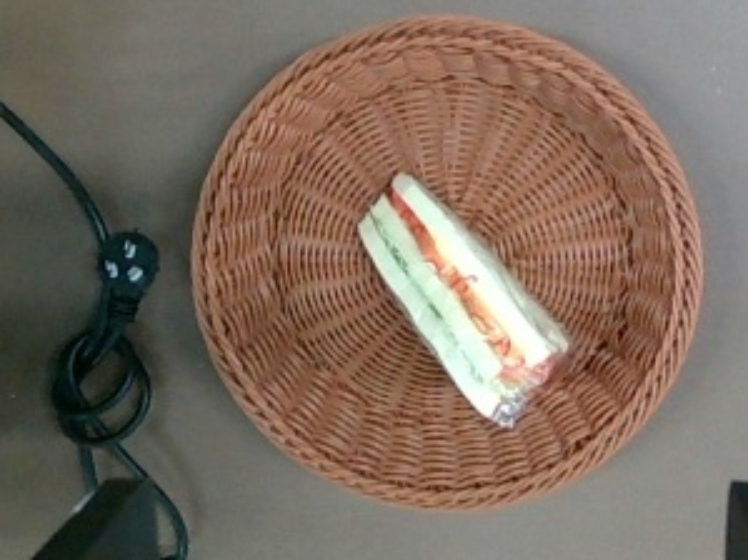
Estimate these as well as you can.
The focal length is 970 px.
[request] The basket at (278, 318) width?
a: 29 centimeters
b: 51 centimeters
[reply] a
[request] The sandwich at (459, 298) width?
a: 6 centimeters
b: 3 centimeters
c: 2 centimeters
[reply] a
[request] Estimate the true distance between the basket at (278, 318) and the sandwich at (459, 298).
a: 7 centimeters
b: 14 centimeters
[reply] b
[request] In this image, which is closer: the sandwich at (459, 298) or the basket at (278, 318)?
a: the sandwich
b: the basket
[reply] a
